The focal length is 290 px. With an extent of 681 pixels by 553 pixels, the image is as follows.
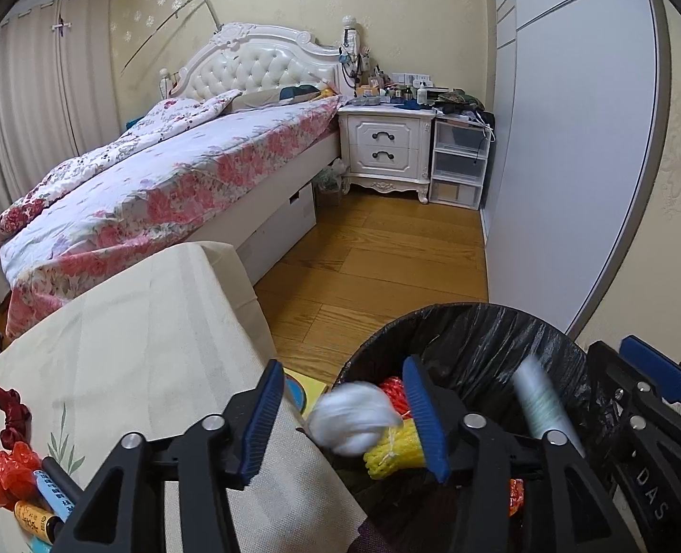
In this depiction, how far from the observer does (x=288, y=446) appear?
0.122m

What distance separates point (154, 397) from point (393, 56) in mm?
2091

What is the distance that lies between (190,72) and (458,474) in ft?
9.429

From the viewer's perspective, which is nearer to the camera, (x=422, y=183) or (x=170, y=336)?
(x=170, y=336)

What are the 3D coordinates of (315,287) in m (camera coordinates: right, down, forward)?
(-0.098, 0.044, 1.151)

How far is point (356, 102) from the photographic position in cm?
151.0

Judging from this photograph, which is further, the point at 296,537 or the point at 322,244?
the point at 322,244

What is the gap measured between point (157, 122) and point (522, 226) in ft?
7.907

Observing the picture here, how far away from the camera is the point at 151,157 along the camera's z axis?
2.789ft

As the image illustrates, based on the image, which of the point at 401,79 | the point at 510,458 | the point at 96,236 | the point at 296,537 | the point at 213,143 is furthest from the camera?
the point at 401,79

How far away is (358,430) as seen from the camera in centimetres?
19.2

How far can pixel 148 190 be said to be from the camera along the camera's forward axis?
572mm

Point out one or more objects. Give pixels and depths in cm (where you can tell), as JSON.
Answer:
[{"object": "cloth-covered table", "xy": [139, 336], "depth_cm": 18.1}, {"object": "black liner", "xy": [495, 326], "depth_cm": 26.8}, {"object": "white nightstand", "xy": [383, 147], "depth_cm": 152.7}, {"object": "grey wardrobe", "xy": [571, 155], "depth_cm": 40.1}, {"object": "red plastic bag", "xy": [4, 472]}, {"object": "floral quilt", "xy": [148, 179], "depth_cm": 60.5}]

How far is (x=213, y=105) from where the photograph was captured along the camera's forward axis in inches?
59.17

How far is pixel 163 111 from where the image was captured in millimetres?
1741

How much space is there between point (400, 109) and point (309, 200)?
0.724 m

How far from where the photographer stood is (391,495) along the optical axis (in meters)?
0.199

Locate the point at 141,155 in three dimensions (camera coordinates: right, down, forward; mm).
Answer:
(-827, -520, 935)
